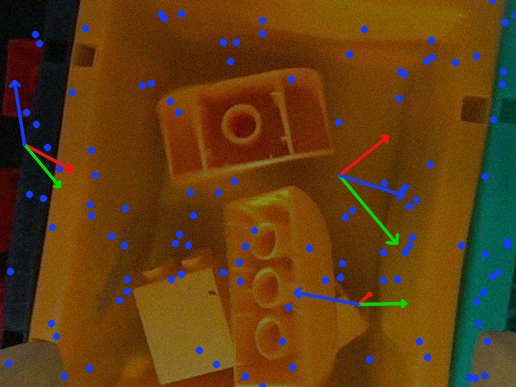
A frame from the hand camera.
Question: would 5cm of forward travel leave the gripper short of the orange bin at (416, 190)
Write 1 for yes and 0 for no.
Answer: 1

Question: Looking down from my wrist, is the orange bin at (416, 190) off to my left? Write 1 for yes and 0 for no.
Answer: 0

